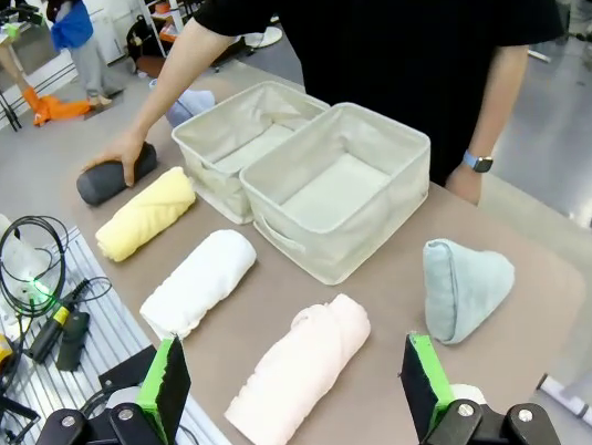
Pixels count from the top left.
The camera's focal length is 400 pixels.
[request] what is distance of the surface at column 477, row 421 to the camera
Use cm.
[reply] 9.0 centimetres.
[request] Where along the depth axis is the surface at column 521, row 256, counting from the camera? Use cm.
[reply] 63.3 centimetres.
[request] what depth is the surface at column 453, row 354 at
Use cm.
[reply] 54.9 centimetres.
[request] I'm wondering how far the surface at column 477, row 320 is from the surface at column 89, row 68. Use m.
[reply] 3.260 metres.
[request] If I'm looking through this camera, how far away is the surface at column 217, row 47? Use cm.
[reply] 76.9 centimetres.
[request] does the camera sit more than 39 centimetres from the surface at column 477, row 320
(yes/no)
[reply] Yes.
